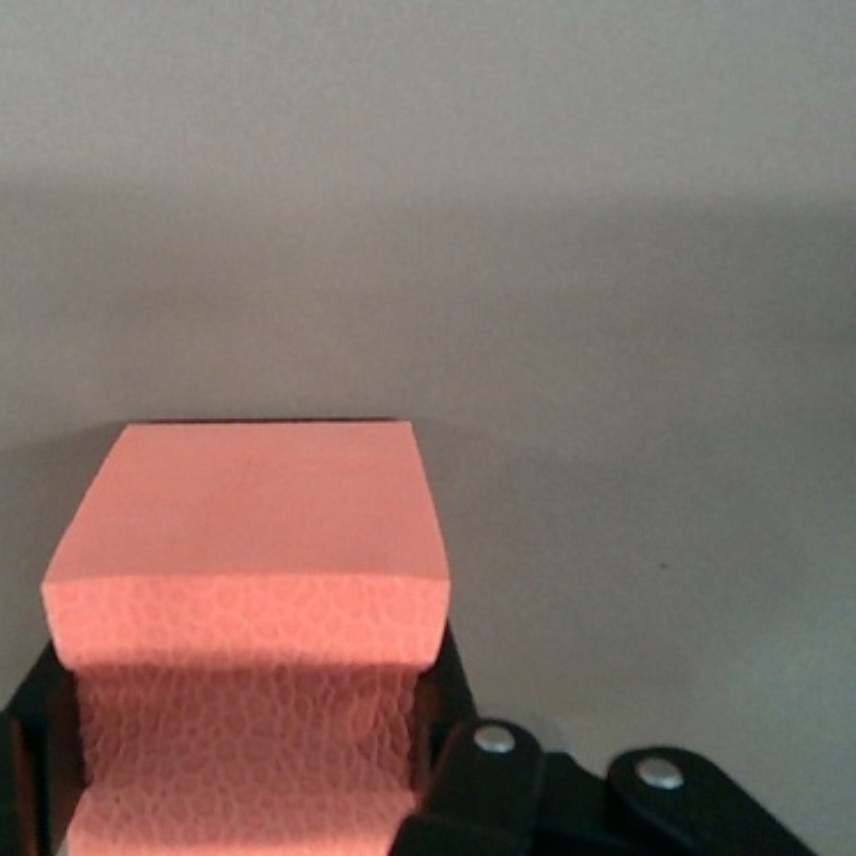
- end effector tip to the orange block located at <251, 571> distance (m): 0.04
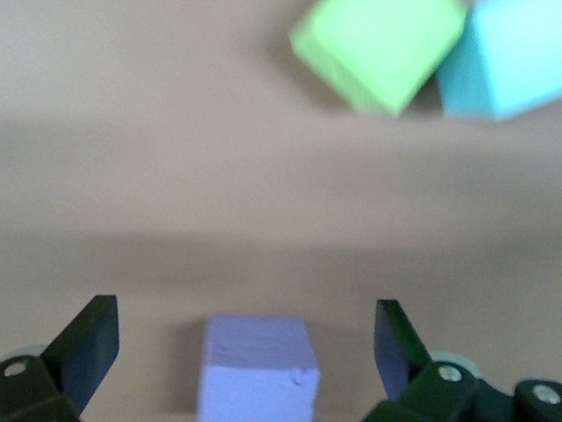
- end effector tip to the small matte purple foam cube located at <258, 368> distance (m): 0.07
